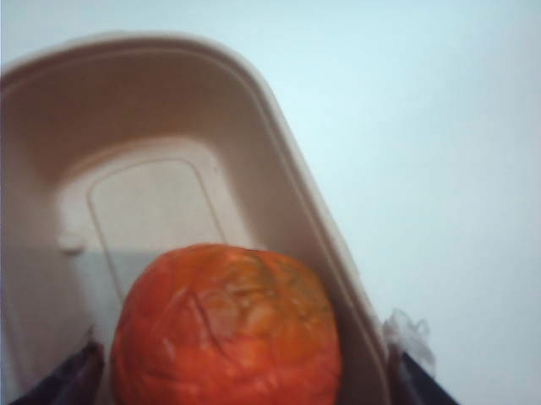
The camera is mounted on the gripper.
> I want to know how far the lunchbox seen at (313, 211) is from the camera. Tell me briefly.
From where the picture was taken, the lunchbox seen at (313, 211) is about 0.144 m away.
> I want to know how far the orange seen at (226, 325) is from the camera. Tell me briefly.
From where the picture was taken, the orange seen at (226, 325) is about 0.095 m away.
> I want to know how far the spot at (244, 269) is from the camera. Tell me briefly.
From where the picture was taken, the spot at (244, 269) is about 0.106 m away.
> I want to know how far the spot at (319, 262) is from the camera. Tell me briefly.
From where the picture was taken, the spot at (319, 262) is about 0.144 m away.
> I want to know how far the spot at (60, 289) is from the camera. Tell me briefly.
From where the picture was taken, the spot at (60, 289) is about 0.145 m away.
> I want to know how far the spot at (114, 155) is from the camera. Tell me briefly.
From where the picture was taken, the spot at (114, 155) is about 0.178 m away.
> Checking: how far is the spot at (253, 353) from my camera right now? Tell me briefly.
In this image, the depth of the spot at (253, 353) is roughly 0.092 m.
